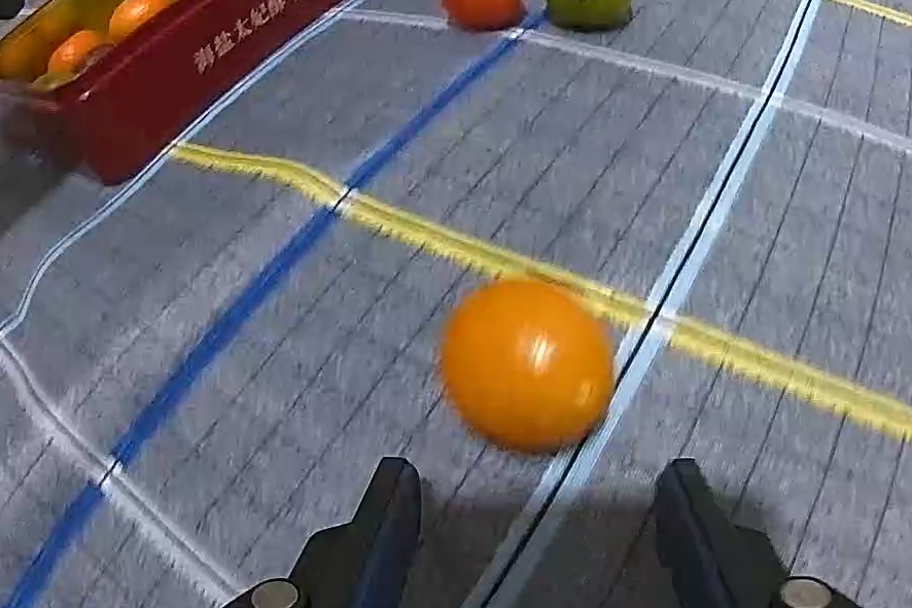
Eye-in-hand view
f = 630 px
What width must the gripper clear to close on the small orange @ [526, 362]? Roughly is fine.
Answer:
The span of the small orange @ [526, 362] from edge to edge is 4 centimeters.
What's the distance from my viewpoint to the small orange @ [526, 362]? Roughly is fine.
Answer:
The small orange @ [526, 362] lies at roughly 12 centimeters from the camera.
